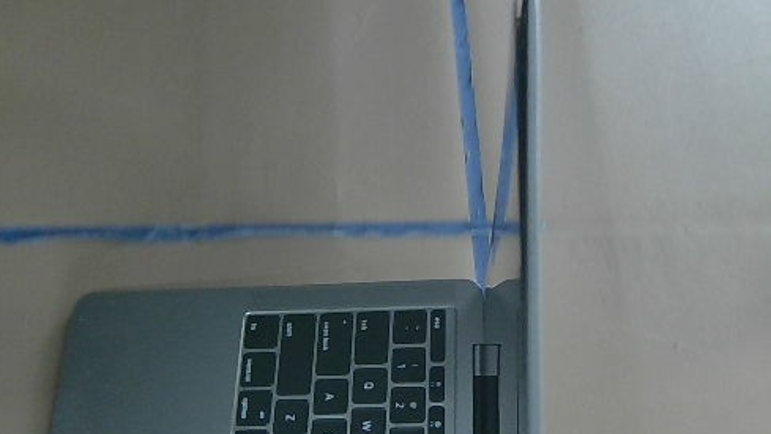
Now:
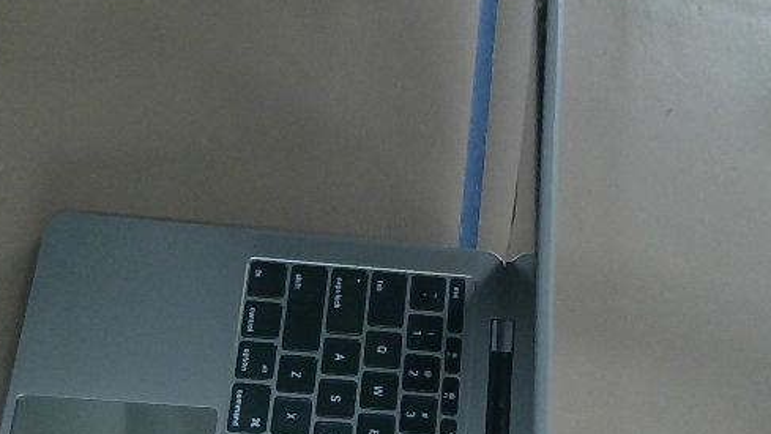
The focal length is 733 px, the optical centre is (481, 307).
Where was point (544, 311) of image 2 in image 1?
moved
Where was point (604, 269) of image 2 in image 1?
out of view
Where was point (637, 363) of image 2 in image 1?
out of view
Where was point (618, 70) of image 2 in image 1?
[620, 314]
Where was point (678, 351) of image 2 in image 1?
out of view
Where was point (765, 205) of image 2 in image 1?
out of view
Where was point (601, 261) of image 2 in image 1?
out of view
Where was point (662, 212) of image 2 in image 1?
out of view
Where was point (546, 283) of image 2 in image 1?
moved
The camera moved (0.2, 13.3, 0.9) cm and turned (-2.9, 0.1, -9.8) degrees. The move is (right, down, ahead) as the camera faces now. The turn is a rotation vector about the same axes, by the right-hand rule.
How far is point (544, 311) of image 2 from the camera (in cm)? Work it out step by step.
In image 1: it moved, so can't triangulate
Estimated depth: about 15.6 cm
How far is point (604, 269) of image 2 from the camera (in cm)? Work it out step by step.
In image 1: out of view, so can't triangulate
Estimated depth: about 39.2 cm
